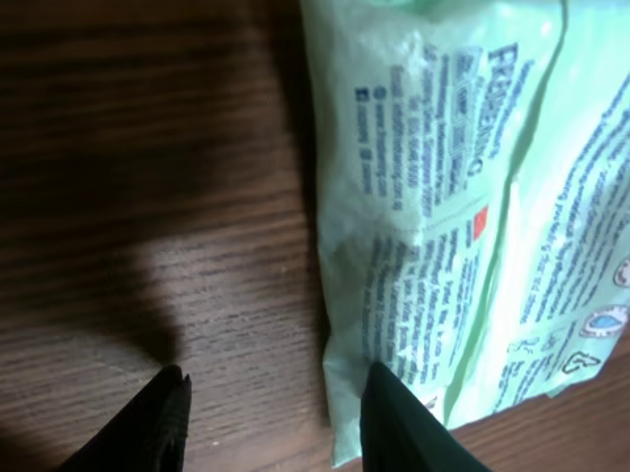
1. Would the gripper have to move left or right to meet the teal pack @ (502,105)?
Right
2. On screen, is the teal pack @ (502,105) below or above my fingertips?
Above
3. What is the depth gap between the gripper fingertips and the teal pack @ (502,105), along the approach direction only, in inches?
Approx. 0.2 in
